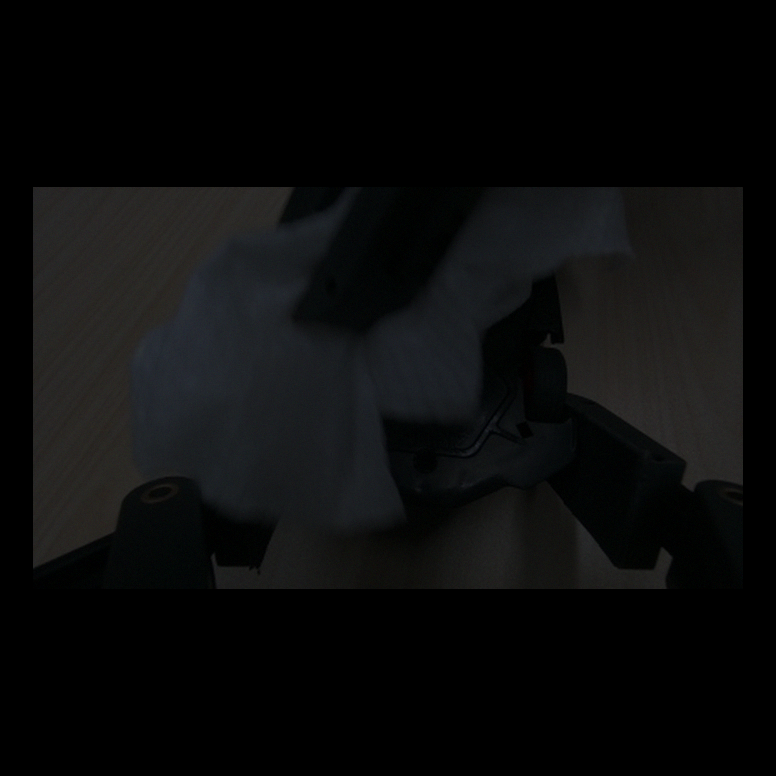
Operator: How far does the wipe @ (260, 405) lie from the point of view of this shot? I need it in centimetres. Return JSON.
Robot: {"value_cm": 5.9}
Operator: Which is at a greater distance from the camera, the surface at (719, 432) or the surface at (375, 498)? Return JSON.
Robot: {"value": "surface at (719, 432)"}
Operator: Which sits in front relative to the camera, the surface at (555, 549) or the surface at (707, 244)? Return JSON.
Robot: {"value": "surface at (555, 549)"}
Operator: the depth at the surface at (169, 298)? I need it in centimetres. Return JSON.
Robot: {"value_cm": 16.3}
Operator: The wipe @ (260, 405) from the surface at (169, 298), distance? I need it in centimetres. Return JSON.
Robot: {"value_cm": 13.7}
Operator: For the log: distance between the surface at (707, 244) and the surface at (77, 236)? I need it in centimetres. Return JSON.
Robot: {"value_cm": 29.8}
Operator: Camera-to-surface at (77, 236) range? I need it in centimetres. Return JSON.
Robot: {"value_cm": 19.6}
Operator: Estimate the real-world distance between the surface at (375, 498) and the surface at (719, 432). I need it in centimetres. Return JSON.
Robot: {"value_cm": 10.7}
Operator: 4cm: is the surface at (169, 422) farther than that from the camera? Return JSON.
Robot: {"value": true}
